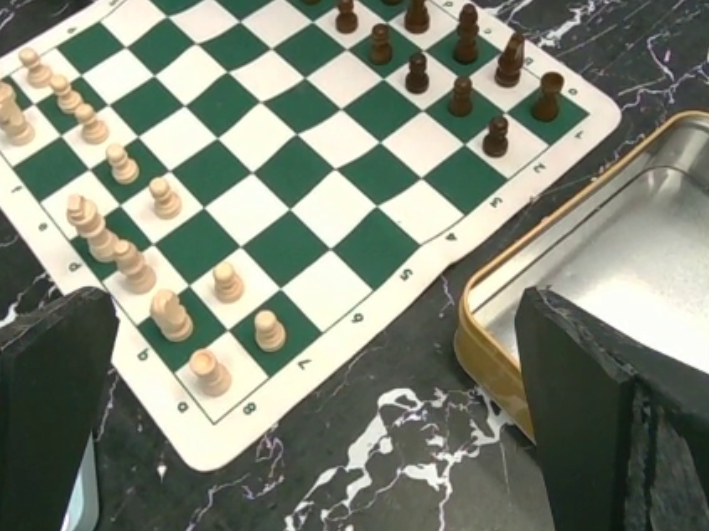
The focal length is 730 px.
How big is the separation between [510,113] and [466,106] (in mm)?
29

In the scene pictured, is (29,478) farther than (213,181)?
No

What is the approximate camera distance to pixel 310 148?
45.3cm

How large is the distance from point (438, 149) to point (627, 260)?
0.129m

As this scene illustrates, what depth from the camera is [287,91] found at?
1.559ft

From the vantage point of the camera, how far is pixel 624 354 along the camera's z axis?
10.4 centimetres

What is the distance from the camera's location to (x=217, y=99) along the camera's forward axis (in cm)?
47.5

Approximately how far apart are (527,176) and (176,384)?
0.769ft

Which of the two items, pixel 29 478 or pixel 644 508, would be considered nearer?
pixel 644 508

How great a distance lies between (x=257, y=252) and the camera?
42.2 centimetres

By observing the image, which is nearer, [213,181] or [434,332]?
[434,332]

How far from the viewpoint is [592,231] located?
41.1 centimetres

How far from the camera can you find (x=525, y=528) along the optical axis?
34.9cm

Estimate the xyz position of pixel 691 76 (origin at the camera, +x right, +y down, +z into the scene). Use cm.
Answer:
(22.0, -12.4, 46.7)

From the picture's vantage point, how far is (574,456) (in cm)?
11.6

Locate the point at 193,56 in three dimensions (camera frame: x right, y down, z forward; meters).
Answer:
(-0.111, -0.145, 0.493)

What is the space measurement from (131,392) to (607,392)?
12.98 inches

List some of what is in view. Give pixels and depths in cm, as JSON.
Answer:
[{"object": "board", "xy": [290, 170], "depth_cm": 44.6}]
